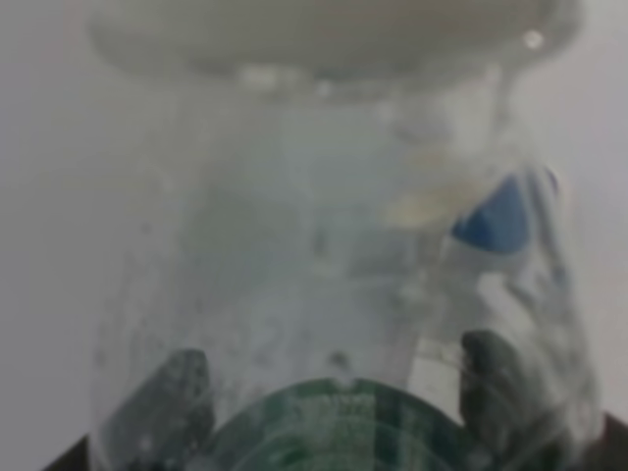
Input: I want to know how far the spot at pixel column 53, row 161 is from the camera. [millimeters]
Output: 275 millimeters
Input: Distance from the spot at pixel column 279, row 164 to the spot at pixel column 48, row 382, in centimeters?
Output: 16 centimeters
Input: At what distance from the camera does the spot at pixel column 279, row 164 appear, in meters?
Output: 0.33 meters
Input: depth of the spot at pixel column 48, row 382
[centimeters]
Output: 28 centimeters
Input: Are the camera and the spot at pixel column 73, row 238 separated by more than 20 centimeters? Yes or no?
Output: yes
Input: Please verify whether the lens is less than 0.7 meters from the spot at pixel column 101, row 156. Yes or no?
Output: yes
